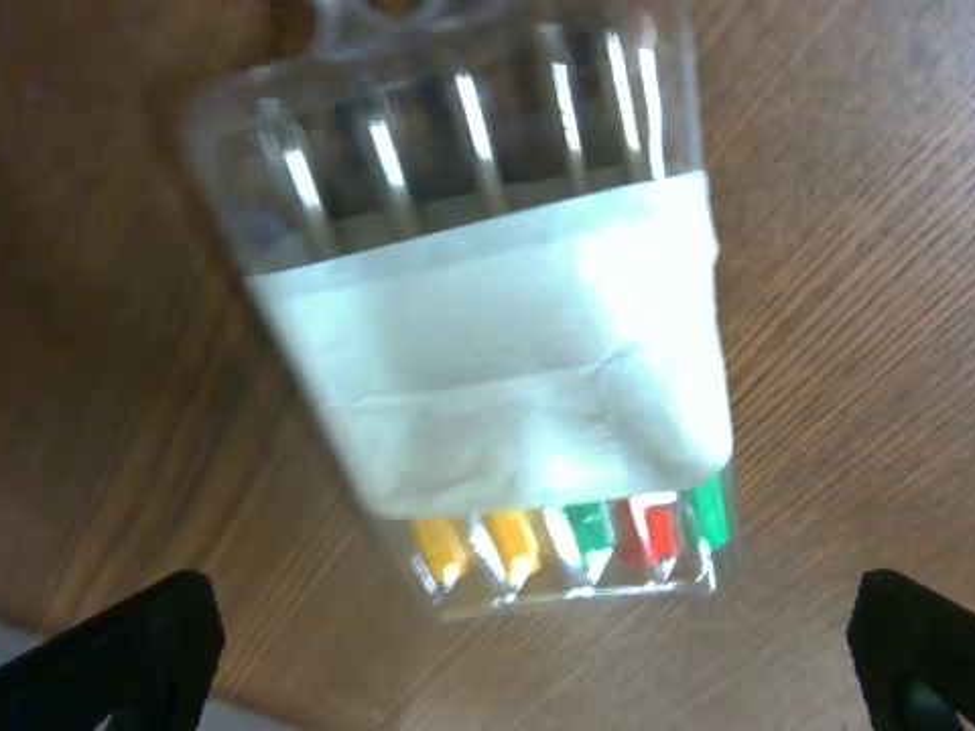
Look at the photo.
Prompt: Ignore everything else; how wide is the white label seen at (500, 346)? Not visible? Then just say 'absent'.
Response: ~6.8 cm

